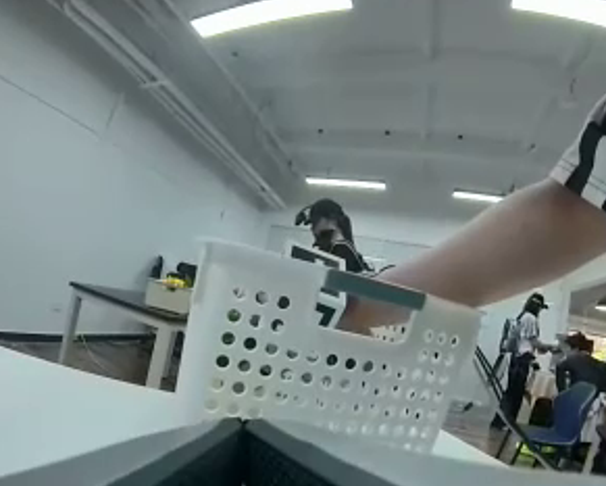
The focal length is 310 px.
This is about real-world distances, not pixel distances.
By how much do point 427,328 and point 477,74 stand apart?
12.513 ft

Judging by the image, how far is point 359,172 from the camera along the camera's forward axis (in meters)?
5.434

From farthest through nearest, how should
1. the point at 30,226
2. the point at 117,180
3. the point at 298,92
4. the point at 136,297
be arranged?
the point at 298,92 → the point at 117,180 → the point at 30,226 → the point at 136,297

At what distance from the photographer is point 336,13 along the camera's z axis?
2.665 m

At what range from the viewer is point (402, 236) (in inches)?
201.72

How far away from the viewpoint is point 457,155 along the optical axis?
4328mm

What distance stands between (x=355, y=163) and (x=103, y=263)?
4166 mm

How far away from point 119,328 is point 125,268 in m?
0.736

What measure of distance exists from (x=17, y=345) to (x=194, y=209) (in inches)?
106.11

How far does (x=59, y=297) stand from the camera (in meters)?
2.392

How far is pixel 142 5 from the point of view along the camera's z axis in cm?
219.5

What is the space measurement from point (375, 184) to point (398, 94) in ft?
4.114

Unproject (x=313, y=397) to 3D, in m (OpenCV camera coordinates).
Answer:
(0.009, 0.104, 0.199)

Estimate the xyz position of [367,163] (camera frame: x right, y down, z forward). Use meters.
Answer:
(1.089, -1.320, 5.274)

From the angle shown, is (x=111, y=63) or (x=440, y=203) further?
(x=440, y=203)

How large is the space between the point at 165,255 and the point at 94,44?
97.51 inches

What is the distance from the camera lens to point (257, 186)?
498.1 cm

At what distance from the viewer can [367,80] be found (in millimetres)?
3544

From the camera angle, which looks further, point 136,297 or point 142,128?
point 142,128

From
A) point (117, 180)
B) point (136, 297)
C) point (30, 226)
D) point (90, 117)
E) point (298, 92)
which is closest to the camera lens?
point (136, 297)

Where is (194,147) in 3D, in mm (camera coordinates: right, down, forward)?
(-1390, -1288, 3907)

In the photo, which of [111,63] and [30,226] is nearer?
[30,226]

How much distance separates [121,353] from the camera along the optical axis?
8.913ft
